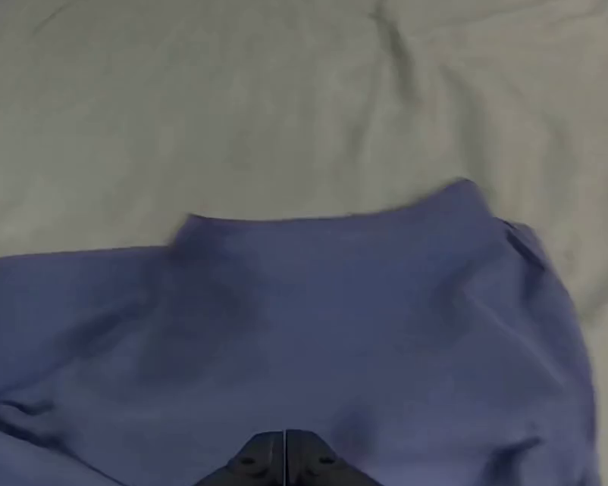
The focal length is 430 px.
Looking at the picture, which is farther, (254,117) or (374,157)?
(254,117)

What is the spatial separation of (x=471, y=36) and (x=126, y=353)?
14.24 inches

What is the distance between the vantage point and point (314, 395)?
0.537ft

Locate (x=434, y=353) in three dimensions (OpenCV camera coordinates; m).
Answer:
(0.053, 0.044, 0.165)

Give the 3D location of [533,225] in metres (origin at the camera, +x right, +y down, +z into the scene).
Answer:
(0.130, -0.010, 0.222)

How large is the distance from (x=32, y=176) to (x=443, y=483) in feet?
1.12

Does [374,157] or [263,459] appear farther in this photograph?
[374,157]

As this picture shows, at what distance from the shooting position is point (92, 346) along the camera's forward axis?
0.19 m

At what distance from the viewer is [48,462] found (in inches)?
6.15

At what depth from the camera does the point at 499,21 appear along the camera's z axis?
352 mm

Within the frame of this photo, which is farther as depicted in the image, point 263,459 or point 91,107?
point 91,107

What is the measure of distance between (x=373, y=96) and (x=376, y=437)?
9.16 inches

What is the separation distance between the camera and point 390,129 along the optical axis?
27.5 centimetres

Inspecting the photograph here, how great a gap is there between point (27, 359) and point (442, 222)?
0.23m

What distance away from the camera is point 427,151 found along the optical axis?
261mm

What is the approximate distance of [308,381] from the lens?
167 millimetres

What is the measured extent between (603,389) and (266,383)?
15.9 cm

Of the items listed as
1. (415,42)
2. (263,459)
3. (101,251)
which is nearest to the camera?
(263,459)

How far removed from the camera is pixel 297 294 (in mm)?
186

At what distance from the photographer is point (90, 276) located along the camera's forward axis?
0.22 metres

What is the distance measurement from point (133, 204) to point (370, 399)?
0.628 feet

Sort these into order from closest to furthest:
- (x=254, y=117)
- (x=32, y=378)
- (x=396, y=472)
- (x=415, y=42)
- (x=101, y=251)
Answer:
(x=396, y=472), (x=32, y=378), (x=101, y=251), (x=254, y=117), (x=415, y=42)

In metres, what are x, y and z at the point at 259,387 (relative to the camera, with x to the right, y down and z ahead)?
(-0.018, 0.059, 0.170)
